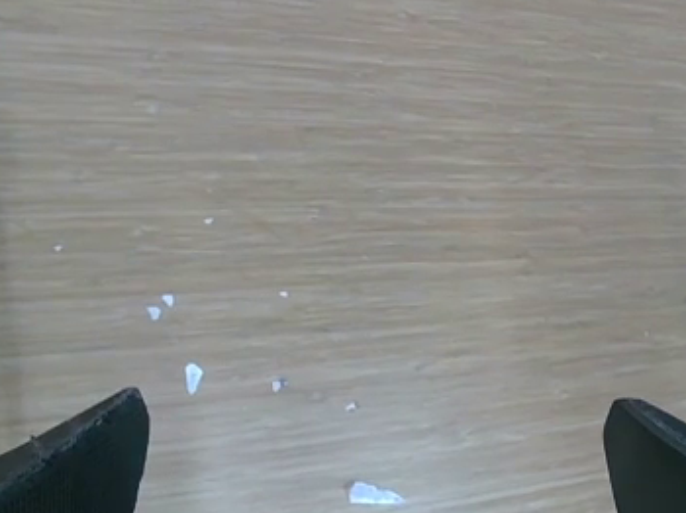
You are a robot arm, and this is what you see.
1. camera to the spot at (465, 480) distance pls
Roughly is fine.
~46 centimetres
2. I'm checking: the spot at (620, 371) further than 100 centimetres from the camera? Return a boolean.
False
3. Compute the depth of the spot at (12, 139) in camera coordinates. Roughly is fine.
~43 centimetres
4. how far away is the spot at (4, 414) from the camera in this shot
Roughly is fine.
~39 centimetres
